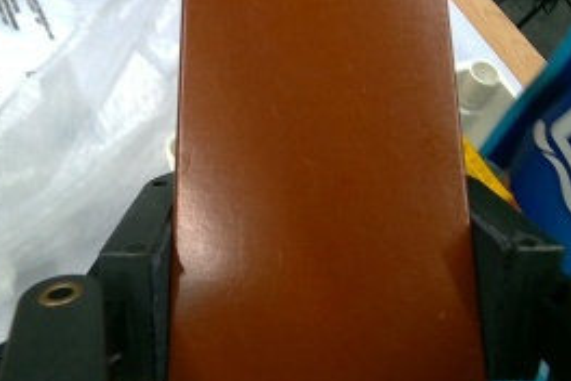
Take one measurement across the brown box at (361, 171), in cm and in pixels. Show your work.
Actual span ≈ 4.8 cm
Endpoints: (178, 171), (461, 171)
Apparent span = 461 - 178 = 283 px
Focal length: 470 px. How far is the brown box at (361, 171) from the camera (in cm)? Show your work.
Depth = focal length × actual span / apparent span = 470 × 4.8 / 283 = 8.0 cm
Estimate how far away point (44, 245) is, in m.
0.242
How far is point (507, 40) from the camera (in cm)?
42.9
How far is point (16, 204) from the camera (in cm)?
20.8
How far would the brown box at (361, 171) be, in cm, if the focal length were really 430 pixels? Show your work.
Depth = focal length × actual span / apparent span = 430 × 4.8 / 283 = 7.3 cm
